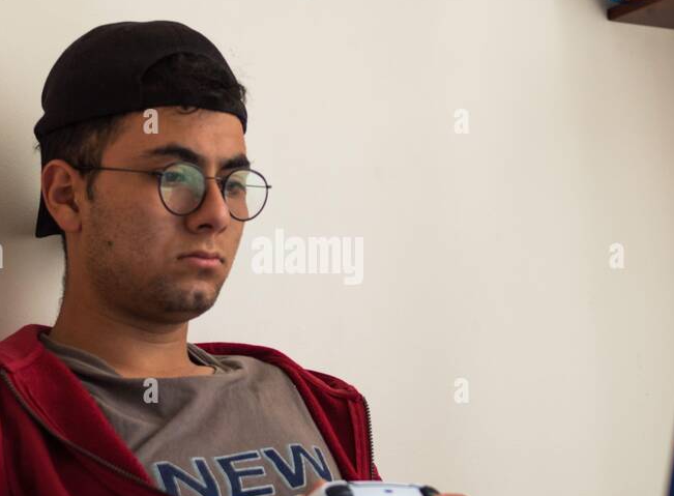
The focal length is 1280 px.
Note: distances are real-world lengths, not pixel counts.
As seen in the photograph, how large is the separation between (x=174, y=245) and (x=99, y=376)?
18 centimetres

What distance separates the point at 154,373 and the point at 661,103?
1.31 m

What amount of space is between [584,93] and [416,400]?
2.29ft

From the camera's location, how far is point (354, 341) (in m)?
2.01

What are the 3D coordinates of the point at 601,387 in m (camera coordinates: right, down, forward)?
(0.47, 0.25, 2.27)

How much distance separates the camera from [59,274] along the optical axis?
5.70 feet

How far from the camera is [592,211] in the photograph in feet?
7.64

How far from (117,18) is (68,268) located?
1.44 ft

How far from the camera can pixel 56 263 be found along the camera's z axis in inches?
68.3

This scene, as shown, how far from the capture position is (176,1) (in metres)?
1.93

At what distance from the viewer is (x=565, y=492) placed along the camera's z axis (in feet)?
7.15

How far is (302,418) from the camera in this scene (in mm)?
1621

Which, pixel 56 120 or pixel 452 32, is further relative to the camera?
pixel 452 32

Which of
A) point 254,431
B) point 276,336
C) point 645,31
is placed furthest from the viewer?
point 645,31

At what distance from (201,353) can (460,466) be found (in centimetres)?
59

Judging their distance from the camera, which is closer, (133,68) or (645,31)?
(133,68)

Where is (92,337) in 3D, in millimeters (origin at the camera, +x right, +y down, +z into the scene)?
(-299, 109, 1553)

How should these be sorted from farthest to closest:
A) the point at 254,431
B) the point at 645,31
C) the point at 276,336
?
the point at 645,31, the point at 276,336, the point at 254,431

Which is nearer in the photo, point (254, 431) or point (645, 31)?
point (254, 431)

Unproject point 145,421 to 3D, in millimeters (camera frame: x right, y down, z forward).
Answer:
(-221, 201, 1462)

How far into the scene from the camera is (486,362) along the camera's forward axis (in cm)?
213

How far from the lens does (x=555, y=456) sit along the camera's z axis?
7.16 ft

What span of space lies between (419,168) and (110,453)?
3.06 ft
